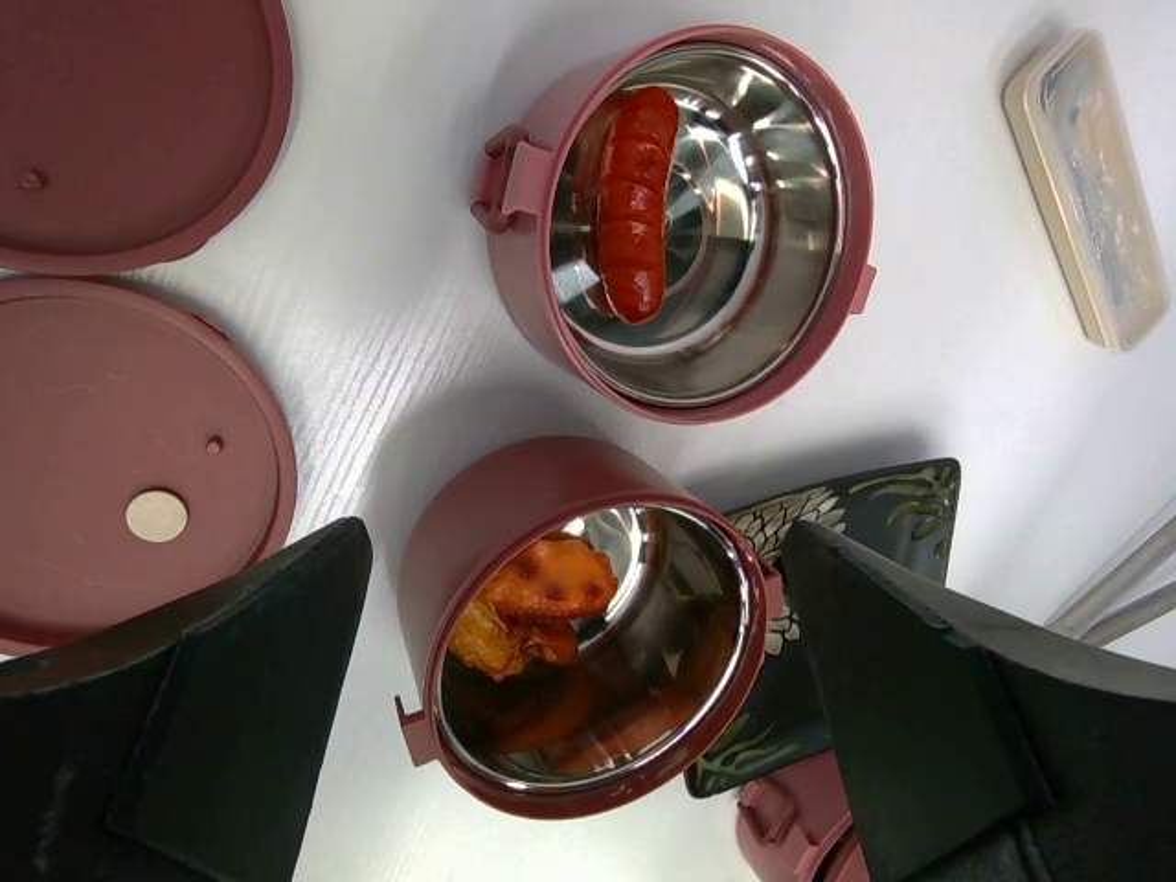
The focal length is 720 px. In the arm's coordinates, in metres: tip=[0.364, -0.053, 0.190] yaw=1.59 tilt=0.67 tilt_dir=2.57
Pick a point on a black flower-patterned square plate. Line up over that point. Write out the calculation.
Black flower-patterned square plate: pixel (895, 509)
Where the gripper would land: (417, 368)
Offset right in the picture ≈ 0.267 m
Offset up in the picture ≈ -0.101 m
Picture right, in the arm's axes = (cos(yaw), sin(yaw)) = (cos(1.59), sin(1.59)) = (-0.019, 1.000)
Picture up, in the arm's axes = (-sin(yaw), cos(yaw)) = (-1.000, -0.019)
Move = offset right × picture right + offset up × picture up = 0.267 × (-0.019, 1.000) + (-0.101) × (-1.000, -0.019) = (0.096, 0.269) m
Target = tip + move = (0.364, -0.053) + (0.096, 0.269) = (0.460, 0.216) m
Length of the move = √(0.096² + 0.269²) = 0.286 m
Lined up before the move (within 0.02 m)? 0.286 ≥ 0.02, so no
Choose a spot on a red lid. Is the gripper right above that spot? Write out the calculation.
Red lid: pixel (144, 109)
Where the gripper would land: (417, 368)
Offset right in the picture ≈ -0.086 m
Offset up in the picture ≈ 0.096 m
Picture right, in the arm's axes = (cos(yaw), sin(yaw)) = (cos(1.59), sin(1.59)) = (-0.019, 1.000)
Picture up, in the arm's axes = (-sin(yaw), cos(yaw)) = (-1.000, -0.019)
Move = offset right × picture right + offset up × picture up = -0.086 × (-0.019, 1.000) + 0.096 × (-1.000, -0.019) = (-0.094, -0.088) m
Target = tip + move = (0.364, -0.053) + (-0.094, -0.088) = (0.270, -0.141) m
Length of the move = √((-0.094)² + (-0.088)²) = 0.129 m
Lined up (within 0.02 m)? 0.129 ≥ 0.02, so no
